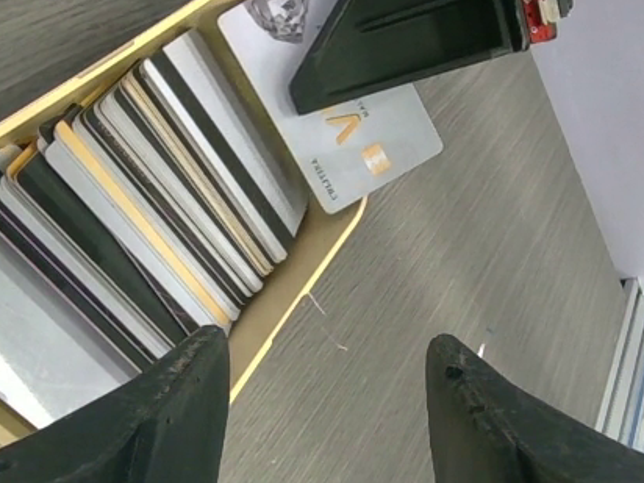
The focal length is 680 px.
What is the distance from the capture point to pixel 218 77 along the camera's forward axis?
25.1cm

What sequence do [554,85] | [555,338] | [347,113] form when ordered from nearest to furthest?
1. [347,113]
2. [555,338]
3. [554,85]

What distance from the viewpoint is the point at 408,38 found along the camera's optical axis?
24.4 centimetres

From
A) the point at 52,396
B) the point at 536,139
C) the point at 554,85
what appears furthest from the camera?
the point at 554,85

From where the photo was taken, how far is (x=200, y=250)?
0.760ft

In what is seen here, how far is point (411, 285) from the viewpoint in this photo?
0.371 m

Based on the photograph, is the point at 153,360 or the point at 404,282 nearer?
the point at 153,360

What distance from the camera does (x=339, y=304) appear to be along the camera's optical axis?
0.321 m

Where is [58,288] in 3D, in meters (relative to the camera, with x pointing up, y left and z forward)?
(-0.014, 0.076, 0.196)

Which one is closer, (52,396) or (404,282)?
(52,396)

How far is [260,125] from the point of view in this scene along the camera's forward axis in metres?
0.264

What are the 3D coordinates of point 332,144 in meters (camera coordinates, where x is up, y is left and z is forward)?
(0.037, -0.004, 0.258)

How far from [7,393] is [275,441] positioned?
0.392 feet

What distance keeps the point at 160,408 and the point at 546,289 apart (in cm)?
46.0

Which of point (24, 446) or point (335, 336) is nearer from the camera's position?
point (24, 446)

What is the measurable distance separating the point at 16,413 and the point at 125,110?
0.321 ft

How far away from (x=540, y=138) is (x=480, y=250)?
16.7 centimetres

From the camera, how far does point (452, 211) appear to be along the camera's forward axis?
421mm

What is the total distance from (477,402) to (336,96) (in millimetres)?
170

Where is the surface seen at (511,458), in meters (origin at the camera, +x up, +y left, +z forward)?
(-0.025, -0.022, 0.075)

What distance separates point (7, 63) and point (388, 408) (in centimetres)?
22.6

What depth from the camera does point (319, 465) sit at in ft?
0.955

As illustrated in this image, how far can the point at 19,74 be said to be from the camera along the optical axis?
221 millimetres
